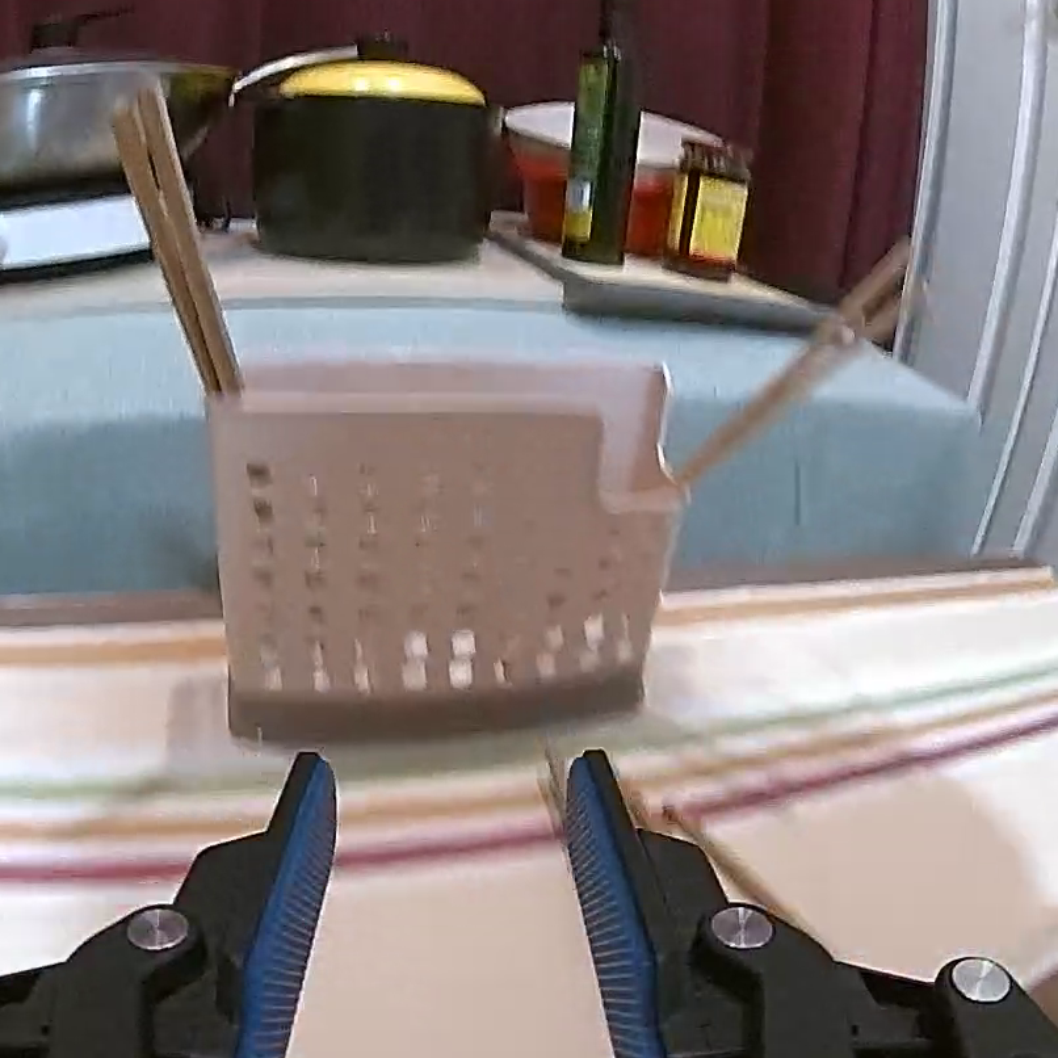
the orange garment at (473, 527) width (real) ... not in view
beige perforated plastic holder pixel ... (437, 569)
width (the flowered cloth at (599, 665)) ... no flowered cloth visible
